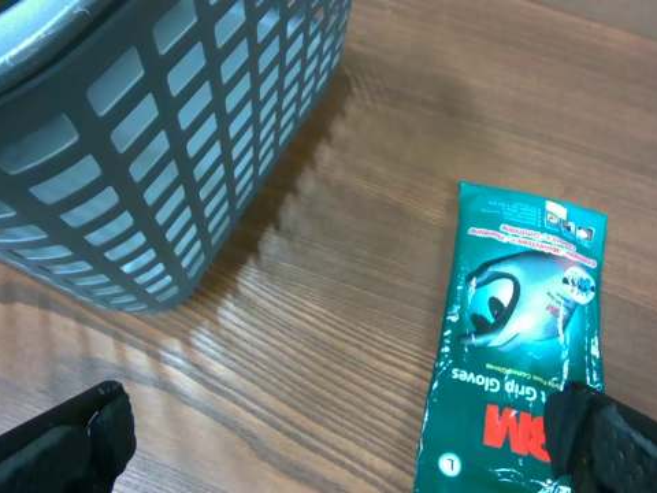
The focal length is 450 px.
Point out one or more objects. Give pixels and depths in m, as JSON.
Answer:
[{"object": "grey plastic basket", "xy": [114, 137], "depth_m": 0.175}, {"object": "glove packet", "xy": [523, 329], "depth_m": 0.354}]

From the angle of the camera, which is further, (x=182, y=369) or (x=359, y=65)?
(x=359, y=65)

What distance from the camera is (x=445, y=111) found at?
1.577 feet

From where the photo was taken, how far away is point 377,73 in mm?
504

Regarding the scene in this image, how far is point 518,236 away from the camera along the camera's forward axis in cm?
38.6

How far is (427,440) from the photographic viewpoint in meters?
0.318

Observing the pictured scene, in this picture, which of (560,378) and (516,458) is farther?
(560,378)

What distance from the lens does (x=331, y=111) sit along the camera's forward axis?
474 mm

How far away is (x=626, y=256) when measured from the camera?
1.331 ft

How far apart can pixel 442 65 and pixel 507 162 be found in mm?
149

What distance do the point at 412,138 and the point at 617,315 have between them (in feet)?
0.835

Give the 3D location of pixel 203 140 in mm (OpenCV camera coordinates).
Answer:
(-68, -58, 244)

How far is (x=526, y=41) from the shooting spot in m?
0.539

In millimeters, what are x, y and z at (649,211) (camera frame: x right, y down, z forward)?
(322, -35, 429)

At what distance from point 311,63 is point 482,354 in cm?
26.9

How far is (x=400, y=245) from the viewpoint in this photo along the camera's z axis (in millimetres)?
405

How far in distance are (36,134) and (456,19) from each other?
0.542 m

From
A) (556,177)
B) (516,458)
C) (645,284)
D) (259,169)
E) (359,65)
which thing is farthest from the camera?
(359,65)
